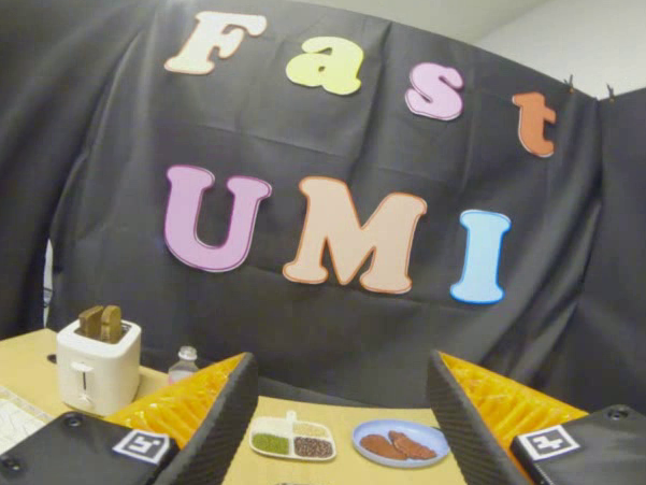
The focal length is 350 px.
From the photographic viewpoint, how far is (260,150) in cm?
91.6

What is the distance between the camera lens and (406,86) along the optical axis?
957 millimetres

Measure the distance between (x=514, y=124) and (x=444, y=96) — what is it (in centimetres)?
25.5

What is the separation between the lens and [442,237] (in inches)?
35.81

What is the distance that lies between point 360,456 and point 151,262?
732 mm

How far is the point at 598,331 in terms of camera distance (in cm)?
75.8

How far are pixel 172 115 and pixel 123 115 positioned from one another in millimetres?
166

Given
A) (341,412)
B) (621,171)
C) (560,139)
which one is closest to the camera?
(341,412)

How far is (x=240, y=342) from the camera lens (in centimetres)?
86.9

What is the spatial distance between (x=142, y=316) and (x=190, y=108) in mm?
690

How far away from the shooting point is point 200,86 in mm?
923

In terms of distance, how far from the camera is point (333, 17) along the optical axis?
3.203 feet

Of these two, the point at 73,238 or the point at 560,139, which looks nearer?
the point at 73,238

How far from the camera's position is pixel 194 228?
0.89 m

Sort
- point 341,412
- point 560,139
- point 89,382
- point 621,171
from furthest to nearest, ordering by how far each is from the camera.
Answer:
point 560,139 → point 621,171 → point 341,412 → point 89,382

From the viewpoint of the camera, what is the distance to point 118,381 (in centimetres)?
46.8

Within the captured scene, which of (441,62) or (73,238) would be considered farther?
(441,62)

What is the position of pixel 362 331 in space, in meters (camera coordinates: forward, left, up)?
(0.874, -0.098, -0.264)

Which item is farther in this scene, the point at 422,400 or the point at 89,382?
the point at 422,400

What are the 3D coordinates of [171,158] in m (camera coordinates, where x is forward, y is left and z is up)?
(0.899, 0.430, 0.261)

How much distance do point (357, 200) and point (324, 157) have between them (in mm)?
162

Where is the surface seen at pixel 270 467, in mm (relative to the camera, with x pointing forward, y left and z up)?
(462, 95, -426)

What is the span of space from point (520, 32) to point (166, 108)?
200.2 cm
